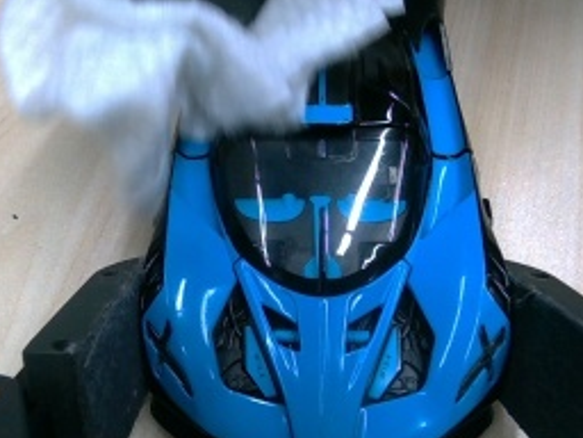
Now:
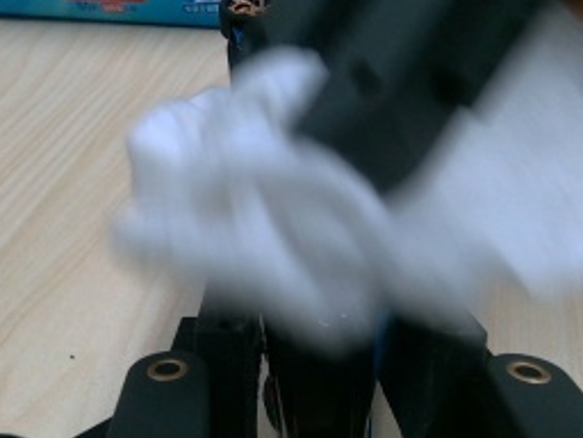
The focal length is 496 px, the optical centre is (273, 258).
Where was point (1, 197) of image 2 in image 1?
out of view
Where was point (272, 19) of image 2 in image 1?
out of view
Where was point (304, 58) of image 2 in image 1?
out of view
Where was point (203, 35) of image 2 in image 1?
out of view
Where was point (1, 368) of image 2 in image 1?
out of view
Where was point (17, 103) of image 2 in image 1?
out of view
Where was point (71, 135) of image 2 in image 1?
out of view
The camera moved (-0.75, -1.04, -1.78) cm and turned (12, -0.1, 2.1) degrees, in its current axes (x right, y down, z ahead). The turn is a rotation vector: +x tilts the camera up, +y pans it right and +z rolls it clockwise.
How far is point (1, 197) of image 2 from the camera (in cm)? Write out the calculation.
In image 1: out of view, so can't triangulate
Depth ≈ 19.3 cm
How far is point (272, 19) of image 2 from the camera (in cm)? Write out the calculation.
In image 1: out of view, so can't triangulate
Depth ≈ 5.7 cm
